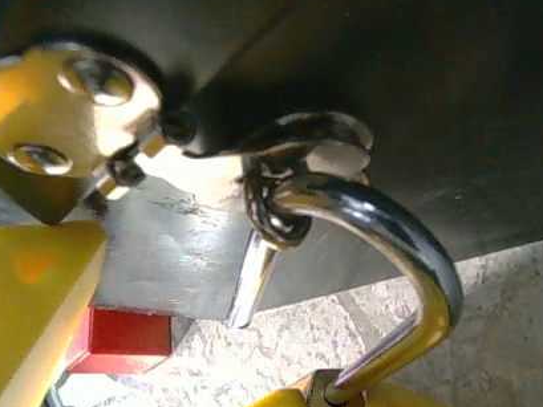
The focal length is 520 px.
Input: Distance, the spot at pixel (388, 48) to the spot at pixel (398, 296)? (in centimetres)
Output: Approx. 7.2 cm
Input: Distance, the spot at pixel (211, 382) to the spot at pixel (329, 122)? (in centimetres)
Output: Approx. 12.8 cm
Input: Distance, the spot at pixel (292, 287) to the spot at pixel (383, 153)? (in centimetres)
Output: Approx. 6.6 cm
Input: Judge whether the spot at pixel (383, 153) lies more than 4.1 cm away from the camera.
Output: Yes
